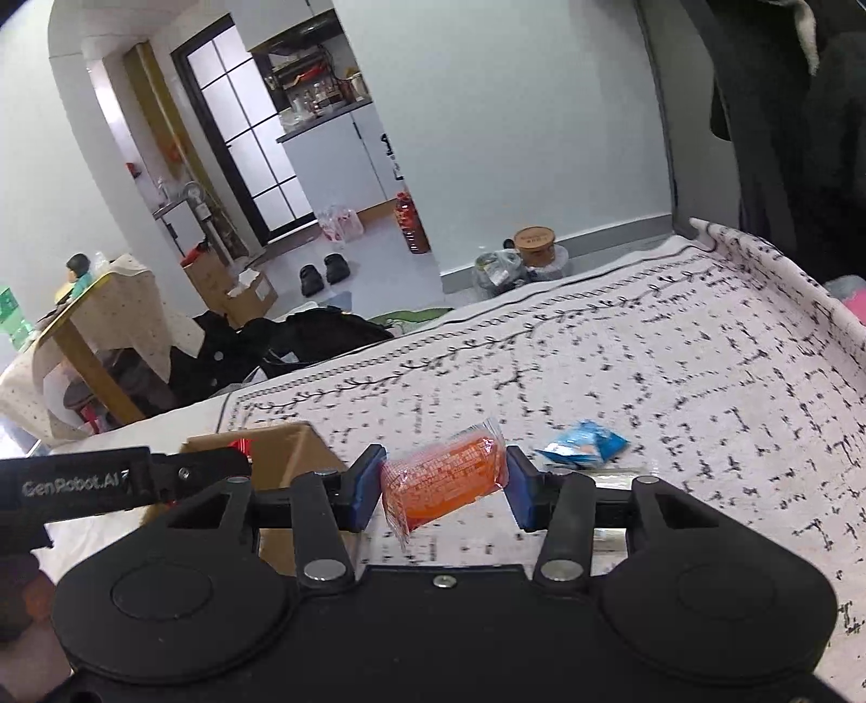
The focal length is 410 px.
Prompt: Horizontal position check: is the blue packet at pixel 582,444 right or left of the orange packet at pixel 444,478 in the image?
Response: Right.

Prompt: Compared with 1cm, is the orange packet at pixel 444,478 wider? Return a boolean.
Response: True

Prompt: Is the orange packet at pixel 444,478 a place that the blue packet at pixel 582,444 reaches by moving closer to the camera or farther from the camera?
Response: Closer.

